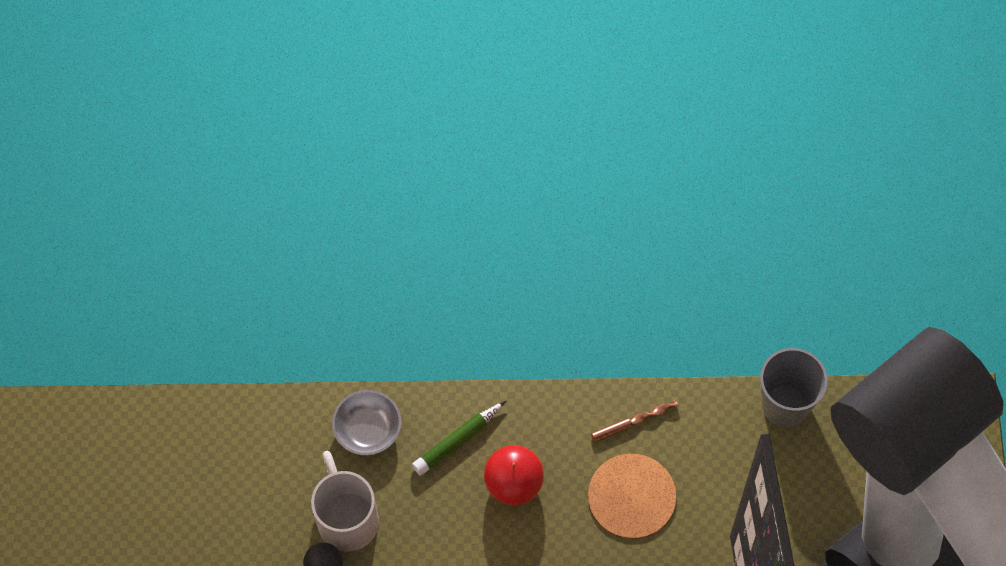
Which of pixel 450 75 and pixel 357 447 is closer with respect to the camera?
pixel 357 447

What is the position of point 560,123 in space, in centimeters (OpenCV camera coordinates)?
(9.0, -24.9, 331.5)

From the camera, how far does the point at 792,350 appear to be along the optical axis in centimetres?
234.0

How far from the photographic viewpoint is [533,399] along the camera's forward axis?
2411 mm

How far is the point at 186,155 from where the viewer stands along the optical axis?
3299mm

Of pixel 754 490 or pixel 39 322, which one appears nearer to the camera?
pixel 754 490

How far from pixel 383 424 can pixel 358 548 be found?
14.6 cm

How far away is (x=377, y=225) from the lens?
324.8 cm

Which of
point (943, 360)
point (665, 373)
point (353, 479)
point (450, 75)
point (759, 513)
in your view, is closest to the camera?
point (943, 360)

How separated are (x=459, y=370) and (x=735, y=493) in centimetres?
85.9

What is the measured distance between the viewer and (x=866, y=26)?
337.8 cm

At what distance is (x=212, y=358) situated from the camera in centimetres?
316.4

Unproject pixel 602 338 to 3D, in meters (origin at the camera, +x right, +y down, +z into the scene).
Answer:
(0.148, 0.083, 3.171)

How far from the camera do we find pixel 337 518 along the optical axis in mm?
2353

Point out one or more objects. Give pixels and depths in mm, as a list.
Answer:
- marker [455,439]: 2375 mm
- mug [344,508]: 2358 mm

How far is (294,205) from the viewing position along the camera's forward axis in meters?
3.263

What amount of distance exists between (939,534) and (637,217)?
1274 mm

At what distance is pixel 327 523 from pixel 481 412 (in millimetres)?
212
